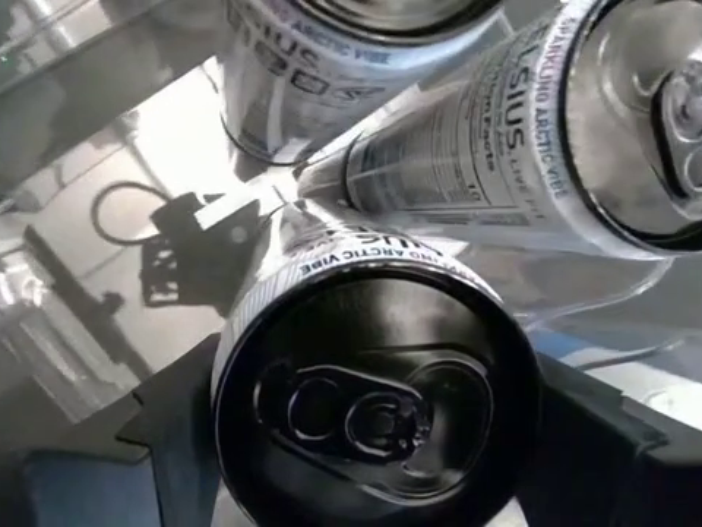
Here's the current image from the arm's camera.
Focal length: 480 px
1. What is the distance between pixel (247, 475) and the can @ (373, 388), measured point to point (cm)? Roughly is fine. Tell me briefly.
Taking depth into account, pixel (247, 475) and the can @ (373, 388) are 3 cm apart.
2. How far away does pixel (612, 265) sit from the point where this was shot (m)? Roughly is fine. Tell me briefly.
Seen from the camera, pixel (612, 265) lies at a depth of 0.27 m.
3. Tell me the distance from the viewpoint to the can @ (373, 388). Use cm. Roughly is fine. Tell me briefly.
From the viewpoint of this photo, the can @ (373, 388) is 8 cm away.
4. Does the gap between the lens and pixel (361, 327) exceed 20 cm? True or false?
False.
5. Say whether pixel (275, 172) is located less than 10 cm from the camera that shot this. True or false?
False.
